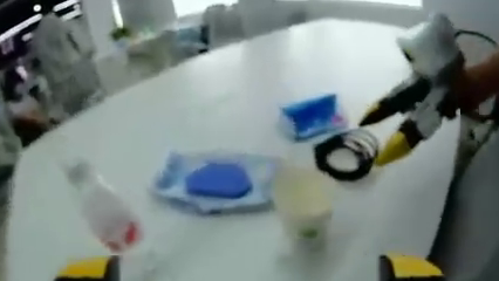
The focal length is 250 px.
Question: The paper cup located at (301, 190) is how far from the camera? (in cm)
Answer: Around 27.3 centimetres.

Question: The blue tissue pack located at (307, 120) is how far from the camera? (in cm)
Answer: Around 50.2 centimetres.

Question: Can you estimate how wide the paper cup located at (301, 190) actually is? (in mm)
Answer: Around 58 millimetres.

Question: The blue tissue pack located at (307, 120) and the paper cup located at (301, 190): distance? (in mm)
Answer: Around 264 millimetres.

